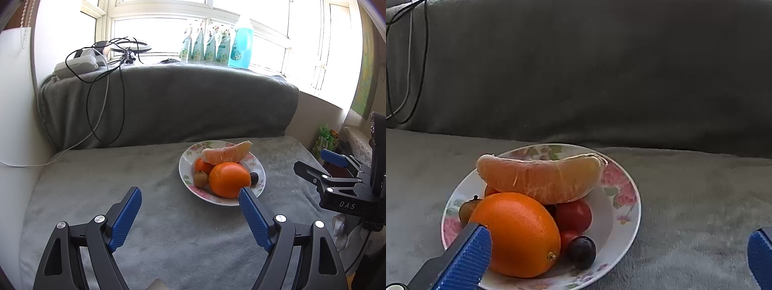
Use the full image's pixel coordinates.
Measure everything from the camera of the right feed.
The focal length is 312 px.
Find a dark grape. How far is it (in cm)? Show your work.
Location: (581, 251)
Edges: (570, 241), (593, 262)
Span in pixels = sqrt((593 - 570)^2 + (262 - 241)^2) = 31 px
Physical span ≈ 2.2 cm
Distance = focal length * physical span / span in pixels = 312 * 2.2 / 31 = 22.1 cm
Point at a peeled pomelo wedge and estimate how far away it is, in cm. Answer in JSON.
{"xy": [540, 179], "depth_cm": 24.9}
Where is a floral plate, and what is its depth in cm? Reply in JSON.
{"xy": [623, 194], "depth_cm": 27.8}
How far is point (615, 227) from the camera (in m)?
0.254
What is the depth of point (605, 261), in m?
0.218
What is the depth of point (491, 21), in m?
0.330
